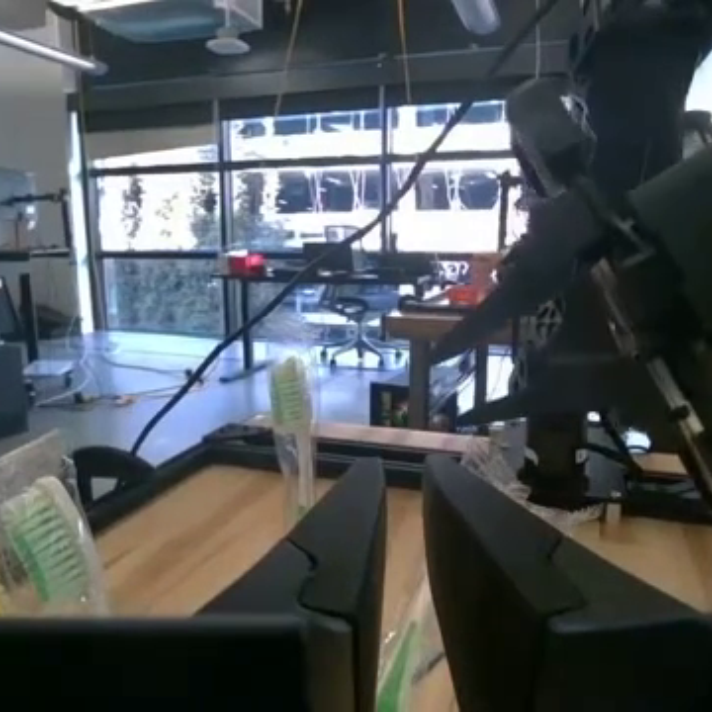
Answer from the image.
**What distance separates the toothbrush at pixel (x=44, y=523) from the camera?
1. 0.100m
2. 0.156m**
2.

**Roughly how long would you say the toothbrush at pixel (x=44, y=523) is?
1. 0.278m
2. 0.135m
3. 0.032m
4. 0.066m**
3.

